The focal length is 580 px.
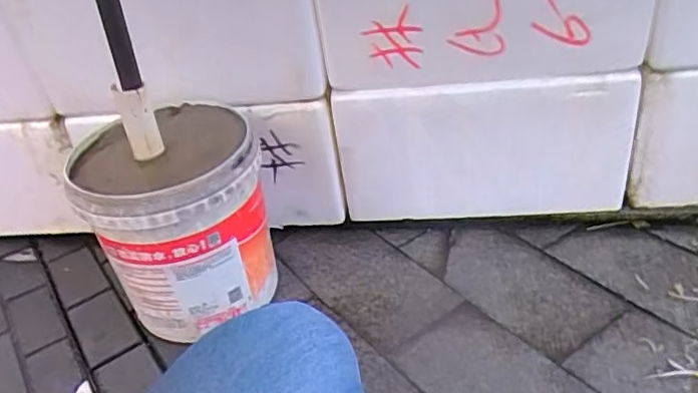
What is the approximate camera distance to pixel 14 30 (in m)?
1.27

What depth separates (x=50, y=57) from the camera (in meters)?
1.28

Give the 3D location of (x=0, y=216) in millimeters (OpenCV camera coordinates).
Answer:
(-925, 52, 1538)

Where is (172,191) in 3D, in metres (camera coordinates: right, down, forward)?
(-0.296, -0.008, 0.974)

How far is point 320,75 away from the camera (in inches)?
52.25

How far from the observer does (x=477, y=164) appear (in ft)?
4.06

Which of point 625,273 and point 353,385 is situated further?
point 625,273

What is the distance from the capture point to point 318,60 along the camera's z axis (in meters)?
1.27

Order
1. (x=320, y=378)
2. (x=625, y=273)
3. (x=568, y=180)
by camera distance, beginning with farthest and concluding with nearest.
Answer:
(x=568, y=180), (x=625, y=273), (x=320, y=378)

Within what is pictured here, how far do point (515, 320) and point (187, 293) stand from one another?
60.1cm

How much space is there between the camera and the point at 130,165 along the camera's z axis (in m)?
1.11

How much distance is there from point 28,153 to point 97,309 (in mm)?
479

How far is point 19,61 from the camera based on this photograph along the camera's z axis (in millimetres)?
1321

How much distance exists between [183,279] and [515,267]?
648mm

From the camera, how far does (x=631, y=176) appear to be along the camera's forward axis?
3.935 ft

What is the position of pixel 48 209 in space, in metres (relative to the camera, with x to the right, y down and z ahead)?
(-0.785, 0.033, 1.515)

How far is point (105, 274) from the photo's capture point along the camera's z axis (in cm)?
137.9

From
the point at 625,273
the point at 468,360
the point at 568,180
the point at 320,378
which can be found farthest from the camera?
the point at 568,180

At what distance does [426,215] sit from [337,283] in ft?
0.89

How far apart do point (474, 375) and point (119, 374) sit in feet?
2.12

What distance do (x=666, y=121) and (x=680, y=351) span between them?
17.53 inches

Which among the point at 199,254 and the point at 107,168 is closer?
the point at 199,254
